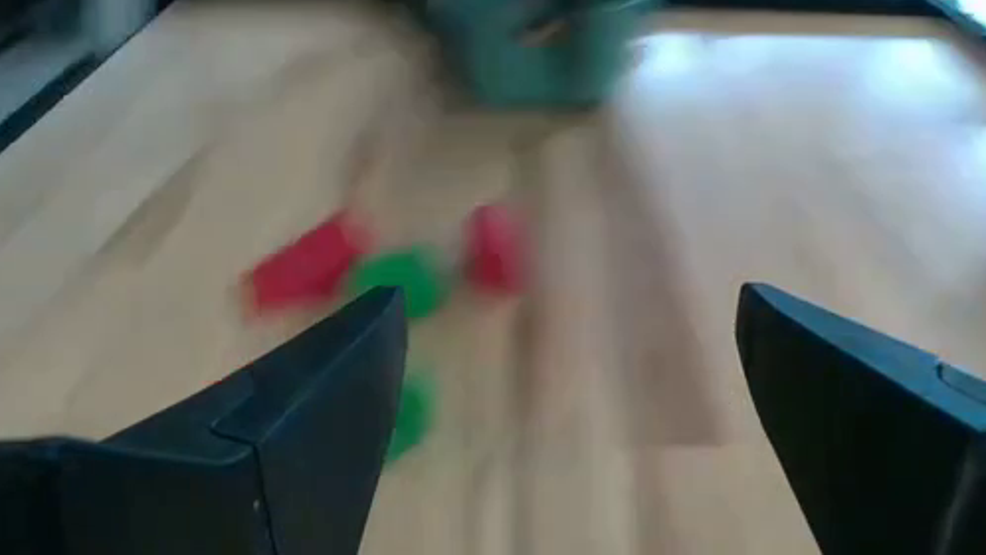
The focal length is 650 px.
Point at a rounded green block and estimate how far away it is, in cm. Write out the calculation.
Location: (402, 268)
Opposite edges: (364, 261), (445, 298)
Apparent size = √((445 - 364)² + (298 - 261)²) = 89 px
Physical size ≈ 4.2 cm
Depth = focal length · physical size / apparent size = 650 · 4.2 / 89 = 30.7 cm
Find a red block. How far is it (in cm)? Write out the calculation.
Location: (297, 276)
Opposite edges: (256, 306), (364, 236)
Apparent size = √((364 - 256)² + (306 - 236)²) = 129 px
Physical size ≈ 6.0 cm
Depth = focal length · physical size / apparent size = 650 · 6.0 / 129 = 30.2 cm
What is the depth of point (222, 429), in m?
0.061
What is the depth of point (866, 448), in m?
0.073
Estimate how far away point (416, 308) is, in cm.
29.5
